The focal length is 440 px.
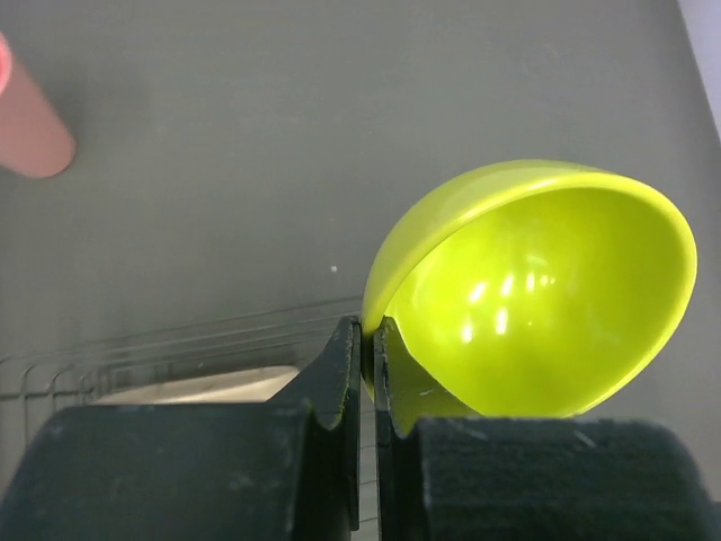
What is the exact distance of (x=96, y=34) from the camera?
1.486ft

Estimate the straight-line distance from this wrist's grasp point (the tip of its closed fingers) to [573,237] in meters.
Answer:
0.089

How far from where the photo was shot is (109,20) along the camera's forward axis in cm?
45.8

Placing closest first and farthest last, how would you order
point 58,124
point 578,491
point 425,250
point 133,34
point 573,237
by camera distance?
point 578,491 < point 425,250 < point 573,237 < point 58,124 < point 133,34

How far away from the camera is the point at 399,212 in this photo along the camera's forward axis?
0.471 metres

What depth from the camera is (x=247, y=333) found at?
0.424 m

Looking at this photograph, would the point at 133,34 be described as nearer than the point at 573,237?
No

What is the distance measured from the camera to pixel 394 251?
12.9cm

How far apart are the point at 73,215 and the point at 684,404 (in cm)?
66.8

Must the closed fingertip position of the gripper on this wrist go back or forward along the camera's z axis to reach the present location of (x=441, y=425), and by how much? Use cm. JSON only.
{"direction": "back", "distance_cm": 11.6}

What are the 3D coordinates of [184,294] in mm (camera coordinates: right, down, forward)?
(-175, 22, 421)

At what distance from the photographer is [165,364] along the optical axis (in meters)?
0.406

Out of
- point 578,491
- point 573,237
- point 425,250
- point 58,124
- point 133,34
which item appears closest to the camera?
point 578,491

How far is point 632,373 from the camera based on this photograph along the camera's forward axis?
165 mm

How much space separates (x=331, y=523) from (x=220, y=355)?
382mm

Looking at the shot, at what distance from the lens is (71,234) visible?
1.357 ft

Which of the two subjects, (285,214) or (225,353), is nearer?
(225,353)

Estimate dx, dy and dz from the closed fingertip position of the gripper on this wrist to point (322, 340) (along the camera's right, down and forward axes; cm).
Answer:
(-4.4, 4.9, 28.5)

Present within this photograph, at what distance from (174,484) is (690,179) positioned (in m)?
0.671

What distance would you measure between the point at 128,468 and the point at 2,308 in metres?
0.478

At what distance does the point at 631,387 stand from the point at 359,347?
47.9cm

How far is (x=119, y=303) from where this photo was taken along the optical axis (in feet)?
1.345

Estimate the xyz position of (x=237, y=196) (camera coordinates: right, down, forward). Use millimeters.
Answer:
(-131, -76, 446)

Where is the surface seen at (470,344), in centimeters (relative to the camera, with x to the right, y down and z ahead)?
(4.5, 3.2, 19.1)

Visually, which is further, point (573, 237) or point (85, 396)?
point (85, 396)

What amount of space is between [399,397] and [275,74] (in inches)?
18.65

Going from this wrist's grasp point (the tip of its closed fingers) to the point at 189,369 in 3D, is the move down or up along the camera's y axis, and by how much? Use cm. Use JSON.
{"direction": "down", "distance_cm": 7.2}
